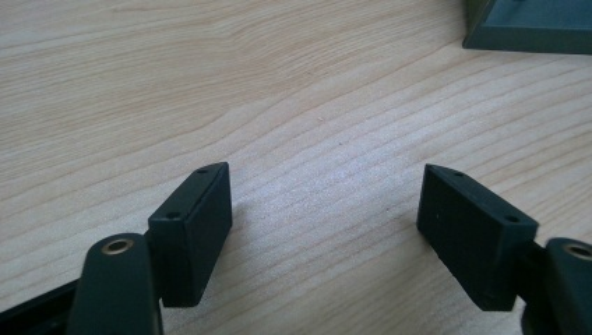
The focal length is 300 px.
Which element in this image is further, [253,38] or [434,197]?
[253,38]

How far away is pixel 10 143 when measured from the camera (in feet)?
0.422

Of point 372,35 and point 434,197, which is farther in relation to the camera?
point 372,35

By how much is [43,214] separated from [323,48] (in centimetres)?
14.2

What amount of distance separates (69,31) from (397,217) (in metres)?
0.191

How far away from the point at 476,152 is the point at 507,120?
25mm

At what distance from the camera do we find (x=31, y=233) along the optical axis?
111mm

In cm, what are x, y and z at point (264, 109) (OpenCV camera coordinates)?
(-1.4, -2.6, 13.8)

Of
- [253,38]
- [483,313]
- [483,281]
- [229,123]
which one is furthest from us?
[253,38]

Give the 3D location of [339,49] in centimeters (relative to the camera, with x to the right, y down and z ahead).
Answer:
(2.3, -6.1, 15.6)

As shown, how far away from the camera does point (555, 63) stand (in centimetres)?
15.0

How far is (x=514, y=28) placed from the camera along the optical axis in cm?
14.4

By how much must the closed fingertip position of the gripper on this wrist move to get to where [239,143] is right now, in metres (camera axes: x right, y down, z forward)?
(-0.034, -0.018, 0.016)

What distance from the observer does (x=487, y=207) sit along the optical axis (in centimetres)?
7.1

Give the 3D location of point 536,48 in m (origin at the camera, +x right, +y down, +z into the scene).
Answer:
(0.122, -0.060, 0.152)

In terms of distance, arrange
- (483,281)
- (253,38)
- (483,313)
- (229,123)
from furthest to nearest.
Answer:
(253,38)
(229,123)
(483,313)
(483,281)

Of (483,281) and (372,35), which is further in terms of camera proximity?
(372,35)

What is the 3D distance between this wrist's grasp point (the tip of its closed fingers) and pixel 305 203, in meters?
0.009

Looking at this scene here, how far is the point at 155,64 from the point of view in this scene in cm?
15.1

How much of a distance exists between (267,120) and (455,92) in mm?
89

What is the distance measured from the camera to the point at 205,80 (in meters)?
0.146

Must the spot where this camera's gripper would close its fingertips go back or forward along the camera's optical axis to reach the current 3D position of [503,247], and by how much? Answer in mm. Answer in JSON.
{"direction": "back", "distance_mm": 48}

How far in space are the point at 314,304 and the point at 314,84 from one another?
0.096 metres

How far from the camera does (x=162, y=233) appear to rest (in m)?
0.064

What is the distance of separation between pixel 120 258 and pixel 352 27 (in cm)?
15.5

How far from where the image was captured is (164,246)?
6.5 centimetres

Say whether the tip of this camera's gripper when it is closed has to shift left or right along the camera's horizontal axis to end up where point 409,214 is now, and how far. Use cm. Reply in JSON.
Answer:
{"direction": "right", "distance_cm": 3.3}
